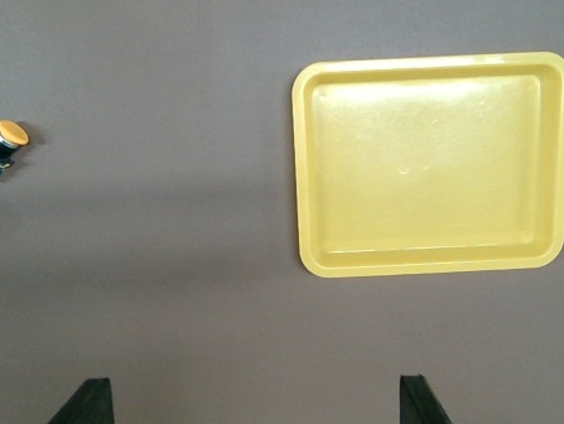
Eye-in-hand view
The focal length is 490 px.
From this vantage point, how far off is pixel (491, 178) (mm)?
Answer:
620mm.
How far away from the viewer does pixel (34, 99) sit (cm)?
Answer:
61cm.
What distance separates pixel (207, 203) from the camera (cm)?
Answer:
63cm.
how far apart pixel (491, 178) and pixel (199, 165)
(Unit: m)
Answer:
0.37m.
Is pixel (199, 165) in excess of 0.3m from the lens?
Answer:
Yes.
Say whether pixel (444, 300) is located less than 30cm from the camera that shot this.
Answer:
No.
